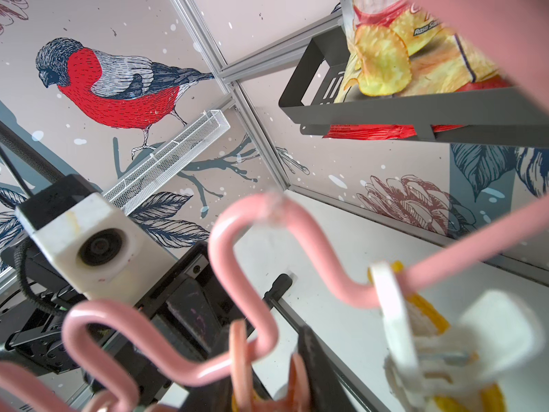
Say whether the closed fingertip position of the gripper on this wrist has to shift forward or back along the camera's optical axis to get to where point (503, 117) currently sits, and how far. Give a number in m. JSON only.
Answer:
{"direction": "forward", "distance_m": 0.076}

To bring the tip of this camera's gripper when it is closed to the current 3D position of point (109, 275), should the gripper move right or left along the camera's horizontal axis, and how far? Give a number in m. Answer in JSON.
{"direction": "left", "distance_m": 0.079}

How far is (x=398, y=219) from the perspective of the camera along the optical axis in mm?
595

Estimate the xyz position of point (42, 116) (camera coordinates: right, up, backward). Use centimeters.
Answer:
(-53.2, 19.0, -50.3)

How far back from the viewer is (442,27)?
0.646 feet

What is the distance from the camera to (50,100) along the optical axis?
503 millimetres

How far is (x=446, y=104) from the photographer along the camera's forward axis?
18.6 centimetres

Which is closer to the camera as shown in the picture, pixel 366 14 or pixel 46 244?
pixel 46 244

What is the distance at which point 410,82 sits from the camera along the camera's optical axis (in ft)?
0.712

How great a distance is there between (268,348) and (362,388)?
412 mm

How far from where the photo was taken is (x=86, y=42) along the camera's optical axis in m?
0.512

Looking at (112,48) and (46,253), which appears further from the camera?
(112,48)

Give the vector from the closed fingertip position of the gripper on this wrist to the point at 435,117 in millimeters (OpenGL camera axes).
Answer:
(141, 120, -108)

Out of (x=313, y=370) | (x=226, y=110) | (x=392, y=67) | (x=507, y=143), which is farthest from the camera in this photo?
(x=226, y=110)

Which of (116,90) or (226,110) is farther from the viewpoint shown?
(226,110)

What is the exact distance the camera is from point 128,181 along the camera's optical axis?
602 millimetres

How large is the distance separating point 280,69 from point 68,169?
0.572m

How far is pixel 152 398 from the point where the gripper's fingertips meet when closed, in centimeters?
12.1

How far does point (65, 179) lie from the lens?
112 mm

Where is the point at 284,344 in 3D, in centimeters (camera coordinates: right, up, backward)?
(2.0, -27.4, -49.5)

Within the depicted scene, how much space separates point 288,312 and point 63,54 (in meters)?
0.746

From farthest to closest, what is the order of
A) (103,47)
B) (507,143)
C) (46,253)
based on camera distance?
(103,47) → (507,143) → (46,253)

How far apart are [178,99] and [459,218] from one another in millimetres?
735

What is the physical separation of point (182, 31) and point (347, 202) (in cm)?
64.6

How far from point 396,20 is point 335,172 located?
0.483 meters

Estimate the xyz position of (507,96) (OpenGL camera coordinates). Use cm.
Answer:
(15.3, 6.7, -15.8)

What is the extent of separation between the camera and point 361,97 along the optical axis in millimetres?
241
